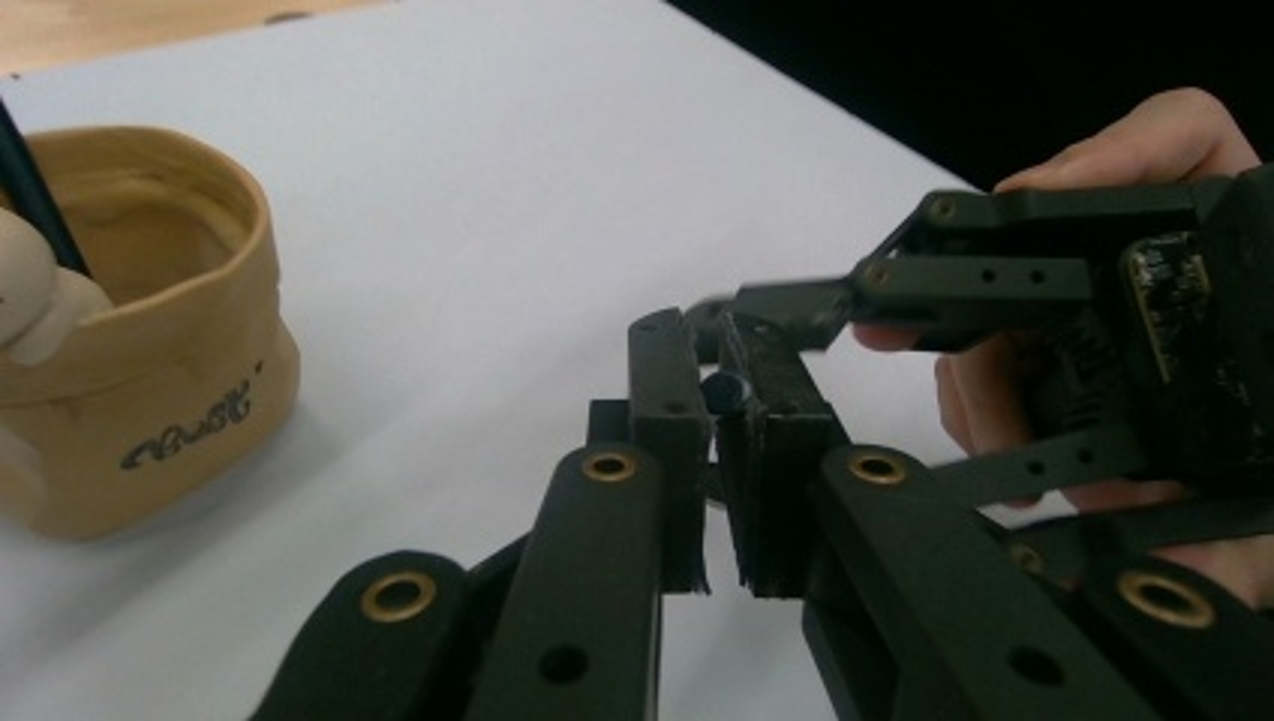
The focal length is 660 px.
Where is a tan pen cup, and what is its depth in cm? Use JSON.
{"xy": [136, 377], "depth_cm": 14.4}
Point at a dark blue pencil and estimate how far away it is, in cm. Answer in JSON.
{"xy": [728, 392], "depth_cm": 9.7}
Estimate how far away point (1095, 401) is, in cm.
13.6
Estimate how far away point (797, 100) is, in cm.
46.7
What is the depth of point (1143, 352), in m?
0.13
